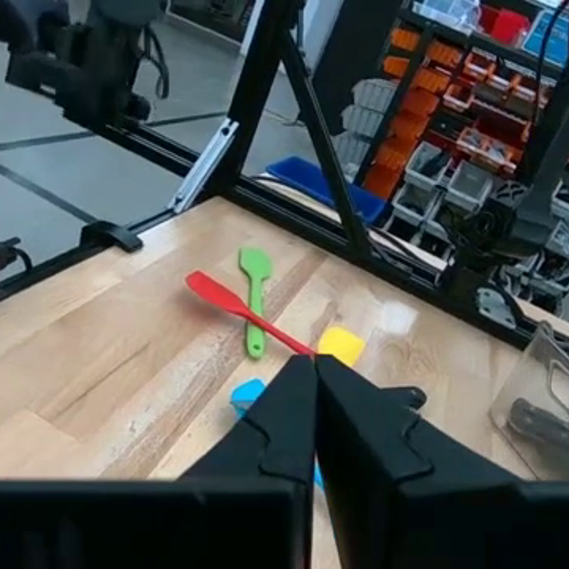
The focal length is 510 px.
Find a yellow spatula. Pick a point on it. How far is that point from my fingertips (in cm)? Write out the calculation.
Where the fingertips would meet: at (309, 373), depth ≈ 10.9 cm
Yellow spatula: at (340, 342), depth ≈ 49.1 cm
Ahead = object depth - fingertip depth = 49.1 - 10.9 = 38.2 cm
Right of the fingertips ≈ 6.7 cm
Down from the fingertips ≈ 3.5 cm
Distance = √(ahead² + right² + down²) = √(38.2² + 6.7² + 3.5²) = 38.9 cm
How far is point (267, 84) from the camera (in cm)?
65.7
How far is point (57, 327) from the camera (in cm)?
40.5
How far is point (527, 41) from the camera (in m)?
1.918
